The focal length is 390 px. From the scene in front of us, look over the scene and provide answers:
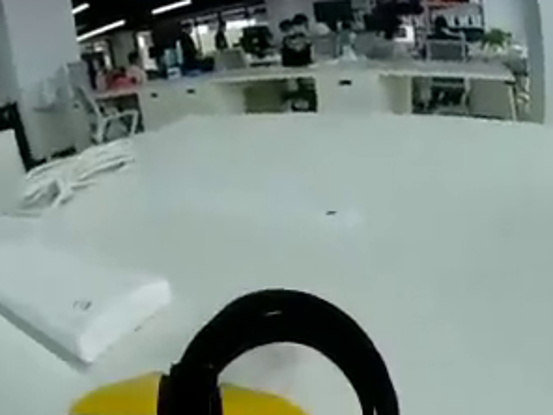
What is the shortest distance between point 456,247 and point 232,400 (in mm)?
289

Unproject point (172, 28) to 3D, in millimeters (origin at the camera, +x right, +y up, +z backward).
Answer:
(-1356, 2519, -4999)

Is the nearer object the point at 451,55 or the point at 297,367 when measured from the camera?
the point at 297,367

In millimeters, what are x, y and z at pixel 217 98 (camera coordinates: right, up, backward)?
(-408, 794, -2768)

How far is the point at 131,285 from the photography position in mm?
258

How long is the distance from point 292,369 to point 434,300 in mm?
118

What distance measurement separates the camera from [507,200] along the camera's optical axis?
40.1cm

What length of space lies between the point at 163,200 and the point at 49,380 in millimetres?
311

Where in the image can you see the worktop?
(531, 326)

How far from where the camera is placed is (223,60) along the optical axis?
13.281ft

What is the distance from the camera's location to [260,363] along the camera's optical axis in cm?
22.3

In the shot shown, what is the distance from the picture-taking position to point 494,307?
0.806ft

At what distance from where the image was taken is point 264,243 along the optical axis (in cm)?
36.9

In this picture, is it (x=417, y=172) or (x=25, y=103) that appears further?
(x=25, y=103)

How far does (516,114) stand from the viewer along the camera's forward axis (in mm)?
2586

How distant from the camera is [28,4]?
373.0 centimetres

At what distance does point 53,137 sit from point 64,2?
73.06 inches

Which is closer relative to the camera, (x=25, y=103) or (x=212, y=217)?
(x=212, y=217)
